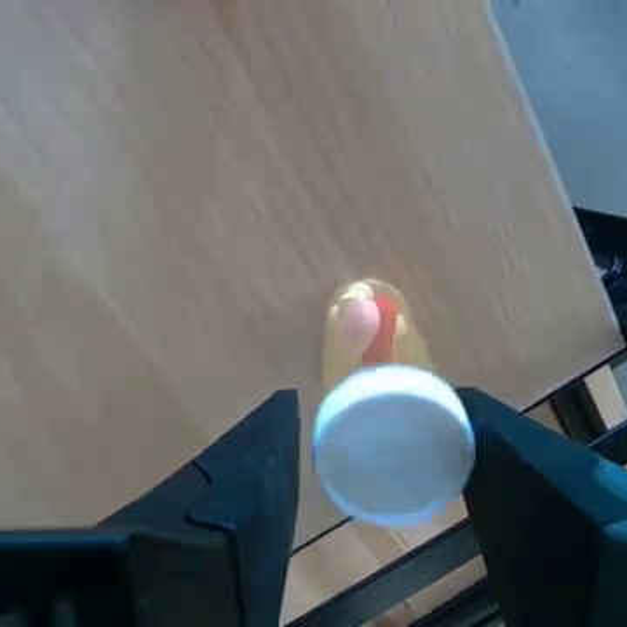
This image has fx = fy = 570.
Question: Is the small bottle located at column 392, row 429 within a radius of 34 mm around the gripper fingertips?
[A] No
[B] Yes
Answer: [B] Yes

